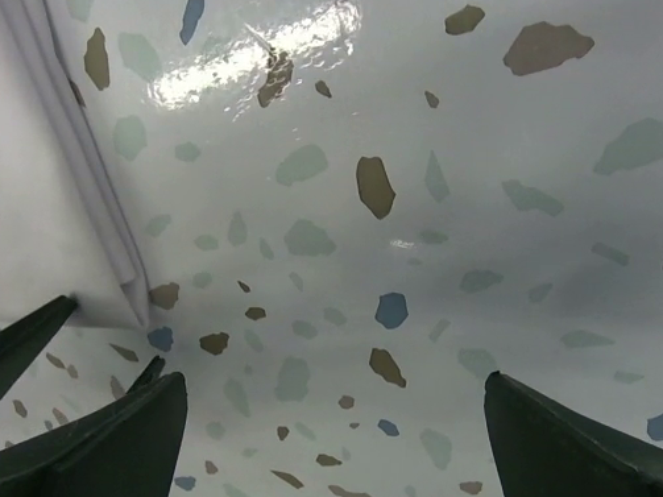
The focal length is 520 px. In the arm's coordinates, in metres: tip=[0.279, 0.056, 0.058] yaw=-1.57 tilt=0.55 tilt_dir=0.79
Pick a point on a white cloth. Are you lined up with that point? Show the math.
White cloth: at (16, 223)
Spot straight below the gripper: (390, 311)
Gap right in the picture ≈ -0.163 m
Gap up in the picture ≈ 0.018 m
Picture right, in the arm's axes = (cos(yaw), sin(yaw)) = (cos(-1.57), sin(-1.57)) = (0.001, -1.000)
Picture up, in the arm's axes = (-sin(yaw), cos(yaw)) = (1.000, 0.001)
Move = gap right × picture right + gap up × picture up = -0.163 × (0.001, -1.000) + 0.018 × (1.000, 0.001) = (0.018, 0.163) m
New position = tip + move = (0.279, 0.056) + (0.018, 0.163) = (0.297, 0.219) m
Length of the move = √(0.018² + 0.163²) = 0.164 m
Lined up (within 0.02 m)? 0.164 ≥ 0.02, so no
